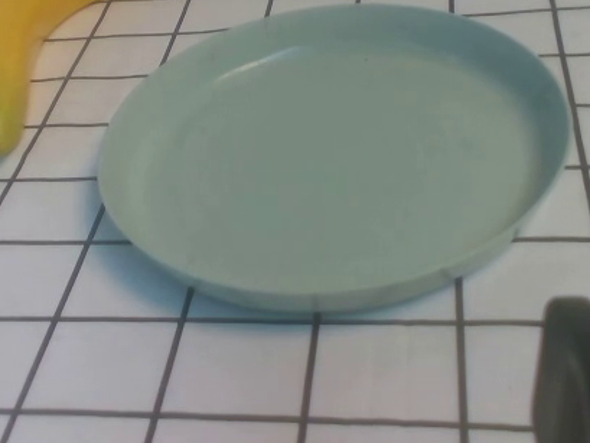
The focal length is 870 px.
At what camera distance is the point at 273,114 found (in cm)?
39.7

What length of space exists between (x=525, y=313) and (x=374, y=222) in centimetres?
6.8

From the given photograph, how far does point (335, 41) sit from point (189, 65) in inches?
2.90

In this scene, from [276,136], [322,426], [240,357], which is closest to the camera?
[322,426]

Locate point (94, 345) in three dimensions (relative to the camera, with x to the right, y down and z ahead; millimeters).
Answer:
(-71, 44, 310)

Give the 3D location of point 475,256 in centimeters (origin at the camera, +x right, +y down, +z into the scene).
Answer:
(6.1, 1.2, 30.0)

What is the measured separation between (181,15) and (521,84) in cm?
20.0

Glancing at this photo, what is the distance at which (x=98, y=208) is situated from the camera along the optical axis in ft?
1.202

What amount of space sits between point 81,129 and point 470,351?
0.220m

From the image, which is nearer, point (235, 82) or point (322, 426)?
point (322, 426)

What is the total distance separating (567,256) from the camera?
31.4 cm

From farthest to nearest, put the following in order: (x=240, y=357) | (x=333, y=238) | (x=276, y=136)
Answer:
(x=276, y=136) → (x=333, y=238) → (x=240, y=357)

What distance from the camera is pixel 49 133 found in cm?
41.3

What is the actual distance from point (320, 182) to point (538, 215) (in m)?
0.086

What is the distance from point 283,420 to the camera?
277mm

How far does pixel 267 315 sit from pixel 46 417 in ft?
0.266

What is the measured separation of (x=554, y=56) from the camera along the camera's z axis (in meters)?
0.408

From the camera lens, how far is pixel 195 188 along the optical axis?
0.365 m

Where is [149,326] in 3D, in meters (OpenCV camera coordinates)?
(-0.052, 0.038, 0.314)

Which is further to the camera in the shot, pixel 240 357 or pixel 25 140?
pixel 25 140

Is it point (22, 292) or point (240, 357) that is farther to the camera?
point (22, 292)

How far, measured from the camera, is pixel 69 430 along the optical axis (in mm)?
284

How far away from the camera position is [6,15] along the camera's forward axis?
425mm
